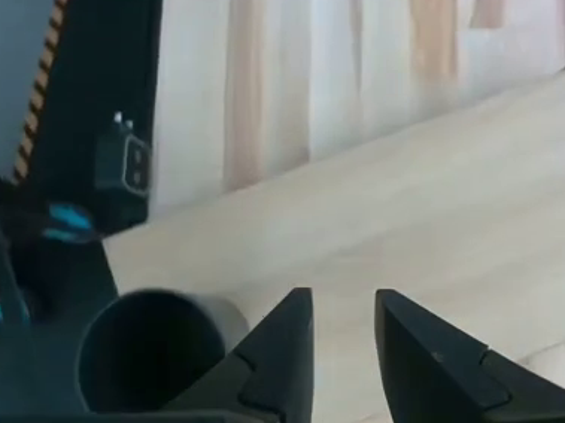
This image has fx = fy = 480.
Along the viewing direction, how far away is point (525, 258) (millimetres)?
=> 357 millimetres.
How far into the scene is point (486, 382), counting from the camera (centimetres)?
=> 6.4 centimetres.
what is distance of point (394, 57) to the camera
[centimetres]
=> 44.1 centimetres.
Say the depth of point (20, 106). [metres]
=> 1.418 metres.
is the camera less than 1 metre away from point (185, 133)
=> Yep.
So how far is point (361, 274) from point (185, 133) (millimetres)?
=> 205 millimetres.
